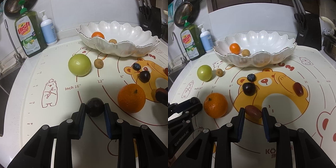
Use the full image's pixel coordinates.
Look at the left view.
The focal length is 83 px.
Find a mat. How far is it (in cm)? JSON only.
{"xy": [42, 74], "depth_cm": 20.2}
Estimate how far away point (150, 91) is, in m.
0.148
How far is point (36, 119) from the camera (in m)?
0.123
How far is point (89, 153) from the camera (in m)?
0.090
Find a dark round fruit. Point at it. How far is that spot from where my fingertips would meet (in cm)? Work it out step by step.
Where the fingertips would meet: at (94, 106), depth ≈ 13.1 cm
Dark round fruit: at (95, 107), depth ≈ 10.7 cm
Forward = object depth - fingertip depth = 10.7 - 13.1 = -2.4 cm
Right of the fingertips ≈ 0.1 cm
Down from the fingertips ≈ -0.4 cm
Total distance = √(forward² + right² + down²) = √((-2.4)² + 0.1² + (-0.4)²) = 2.4 cm
